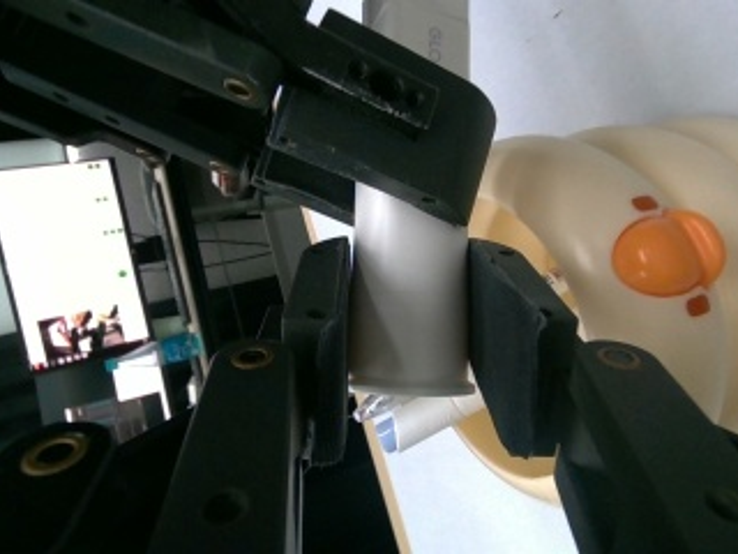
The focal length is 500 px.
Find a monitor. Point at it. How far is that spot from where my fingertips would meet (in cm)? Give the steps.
Where the fingertips would meet: pixel (418, 310), depth ≈ 11.4 cm
Monitor: pixel (54, 201), depth ≈ 136.5 cm
Forward = object depth − fingertip depth = 136.5 − 11.4 = 125.1 cm
Right of the fingertips ≈ -89.4 cm
Down from the fingertips ≈ -21.4 cm
Straight-line distance = √(forward² + right² + down²) = √(125.1² + (-89.4)² + (-21.4)²) = 155.2 cm
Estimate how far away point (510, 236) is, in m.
0.176
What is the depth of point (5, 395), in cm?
168.3
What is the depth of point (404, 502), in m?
0.488
